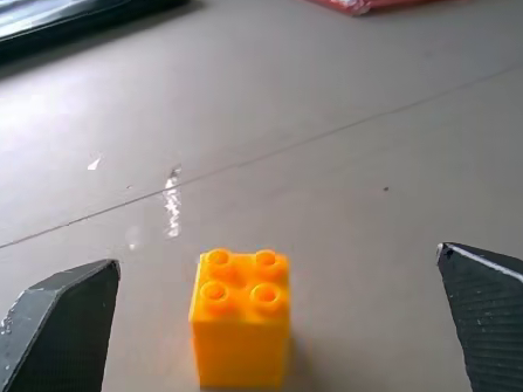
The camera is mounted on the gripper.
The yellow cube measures 0.030 meters across.
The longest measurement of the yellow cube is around 0.046 meters.
